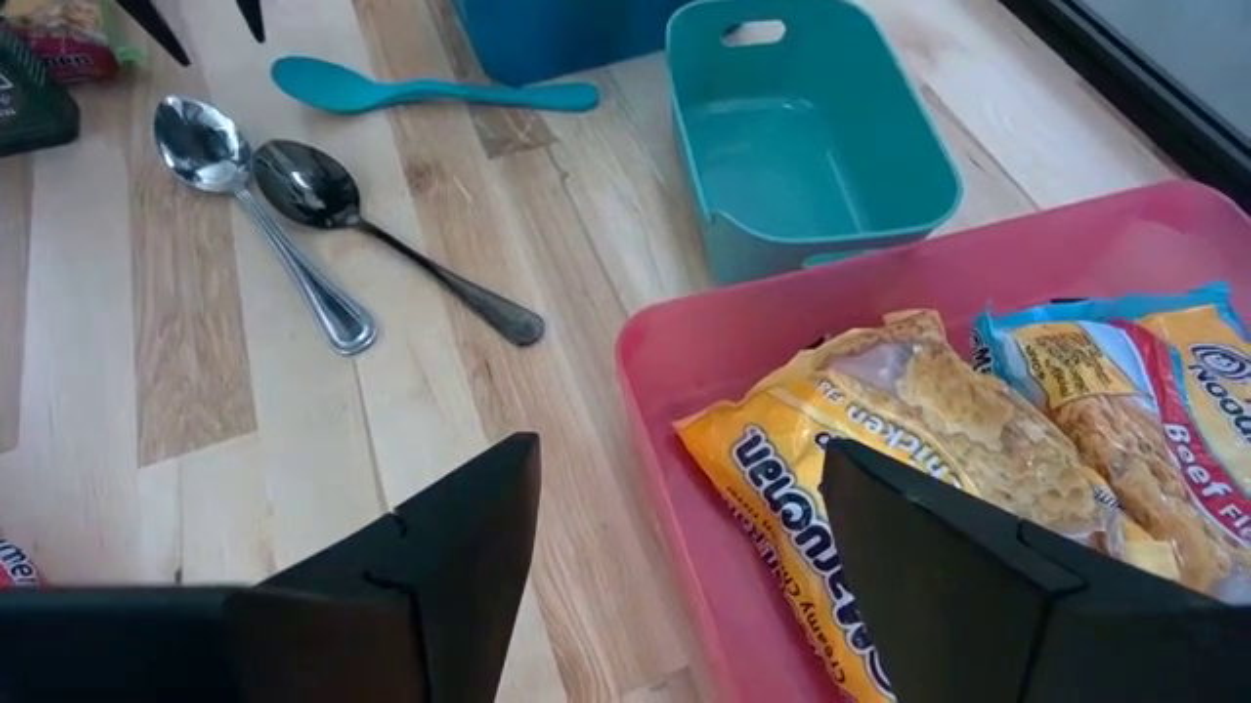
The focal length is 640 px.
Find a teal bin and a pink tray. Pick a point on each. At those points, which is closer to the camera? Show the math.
Teal bin: at (823, 174), depth ≈ 33.7 cm
Pink tray: at (1148, 241), depth ≈ 26.7 cm
Compare the depths: 26.7 < 33.7
Closer to the camera: pink tray
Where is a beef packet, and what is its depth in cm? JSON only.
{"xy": [1130, 364], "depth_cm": 22.8}
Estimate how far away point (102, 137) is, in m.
0.339
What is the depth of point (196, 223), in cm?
31.4
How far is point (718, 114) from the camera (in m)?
0.357
